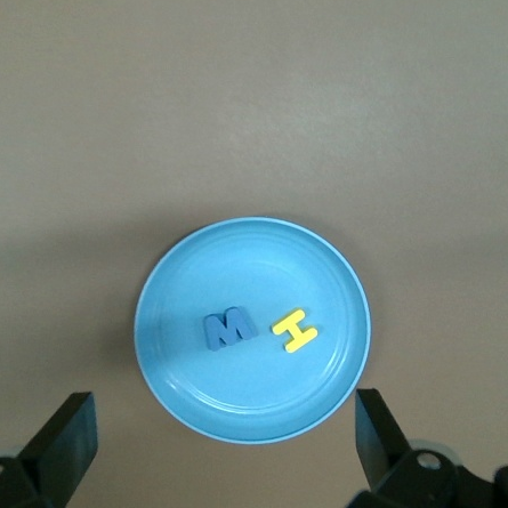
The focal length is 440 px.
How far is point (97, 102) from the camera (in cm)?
36.2
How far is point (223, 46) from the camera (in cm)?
36.1
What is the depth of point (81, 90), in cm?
36.0
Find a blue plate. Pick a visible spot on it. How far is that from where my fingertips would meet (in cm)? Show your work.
Where the fingertips would meet: at (226, 396), depth ≈ 16.4 cm
Blue plate: at (249, 390), depth ≈ 39.3 cm
Forward = object depth − fingertip depth = 39.3 − 16.4 = 22.9 cm
Right of the fingertips ≈ 0.5 cm
Down from the fingertips ≈ 7.8 cm
Straight-line distance = √(forward² + right² + down²) = √(22.9² + 0.5² + 7.8²) = 24.2 cm
